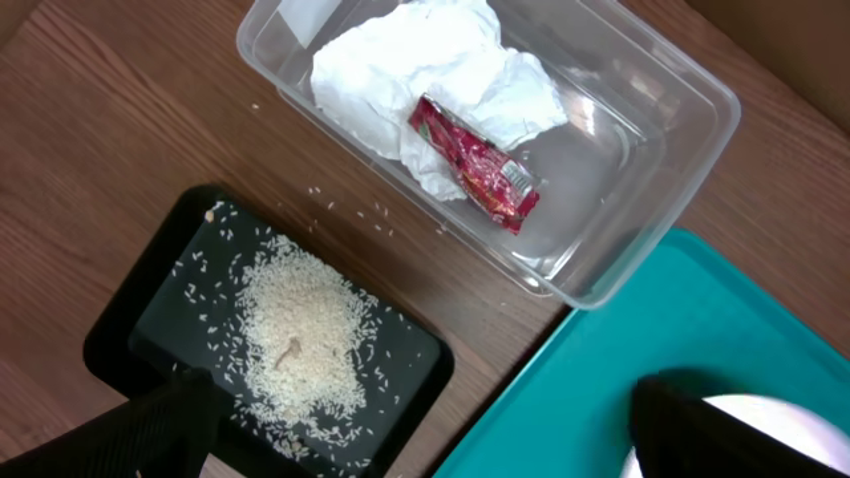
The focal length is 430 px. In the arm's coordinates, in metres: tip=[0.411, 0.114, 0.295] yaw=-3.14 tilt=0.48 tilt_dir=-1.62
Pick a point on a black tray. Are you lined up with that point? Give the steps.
Black tray: at (149, 337)
Going straight down, the gripper lands at: (416, 285)
Gap right in the picture ≈ -0.245 m
Gap up in the picture ≈ -0.051 m
Picture right, in the arm's axes = (cos(yaw), sin(yaw)) = (cos(-3.14), sin(-3.14)) = (-1.000, -0.002)
Picture up, in the arm's axes = (-sin(yaw), cos(yaw)) = (0.002, -1.000)
Move = gap right × picture right + gap up × picture up = -0.245 × (-1.000, -0.002) + (-0.051) × (0.002, -1.000) = (0.245, 0.051) m
Goal = tip + move = (0.411, 0.114) + (0.245, 0.051) = (0.656, 0.165) m
Length of the move = √(0.245² + 0.051²) = 0.250 m
Lined up (within 0.02 m)? 0.250 ≥ 0.02, so no
